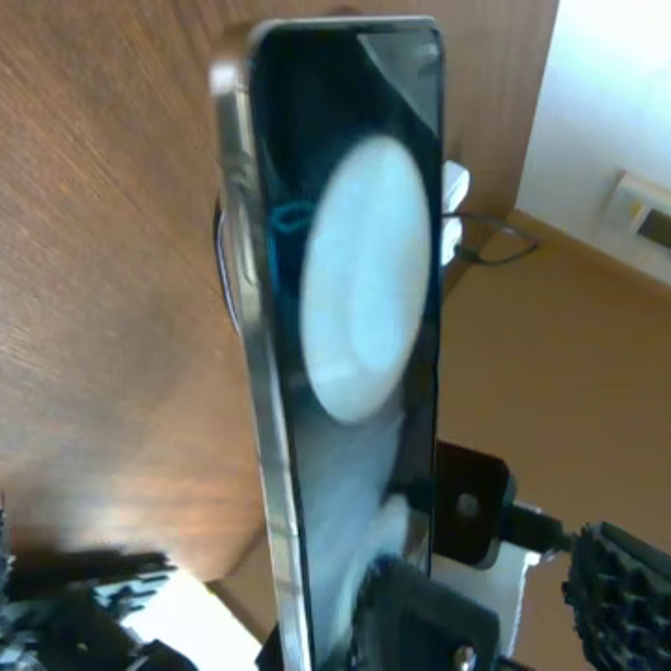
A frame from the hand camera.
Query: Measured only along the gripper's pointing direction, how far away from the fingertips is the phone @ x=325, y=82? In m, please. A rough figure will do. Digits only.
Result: 0.03
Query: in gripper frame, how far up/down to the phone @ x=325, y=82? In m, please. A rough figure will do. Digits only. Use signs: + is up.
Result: 0.07
